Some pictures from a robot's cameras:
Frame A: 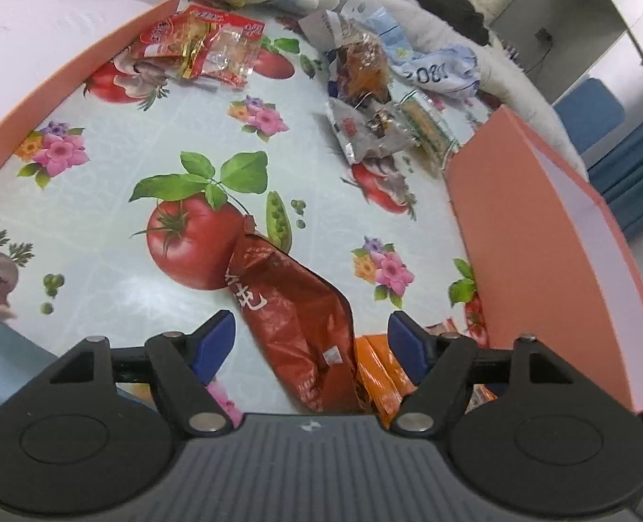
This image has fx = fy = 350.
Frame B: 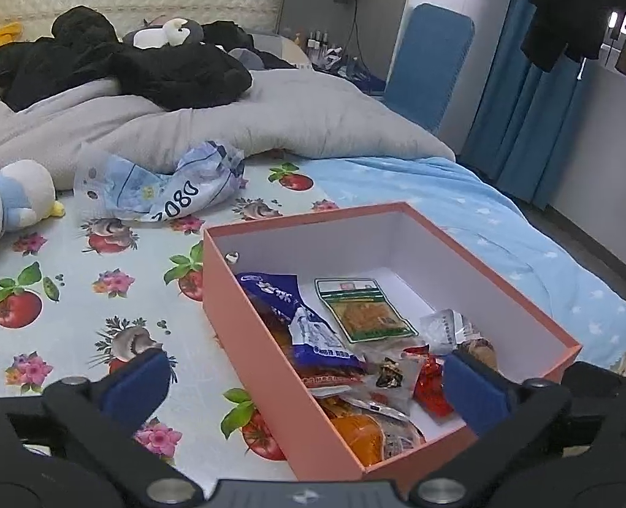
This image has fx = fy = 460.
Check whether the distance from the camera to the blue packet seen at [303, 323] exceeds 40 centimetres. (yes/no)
yes
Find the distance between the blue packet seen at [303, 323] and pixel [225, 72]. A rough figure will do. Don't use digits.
seventy-seven centimetres
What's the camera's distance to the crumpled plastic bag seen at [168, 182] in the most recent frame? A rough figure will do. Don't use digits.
sixty-nine centimetres
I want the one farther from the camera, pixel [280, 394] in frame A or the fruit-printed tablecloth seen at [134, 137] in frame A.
the fruit-printed tablecloth seen at [134, 137] in frame A
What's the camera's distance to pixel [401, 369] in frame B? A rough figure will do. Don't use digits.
forty-nine centimetres
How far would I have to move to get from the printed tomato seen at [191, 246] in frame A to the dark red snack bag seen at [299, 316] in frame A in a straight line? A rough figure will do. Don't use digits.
eight centimetres
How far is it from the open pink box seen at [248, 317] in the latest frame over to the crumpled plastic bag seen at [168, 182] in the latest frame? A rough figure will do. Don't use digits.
thirty-six centimetres
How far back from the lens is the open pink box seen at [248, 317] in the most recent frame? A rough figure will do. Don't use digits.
forty-three centimetres
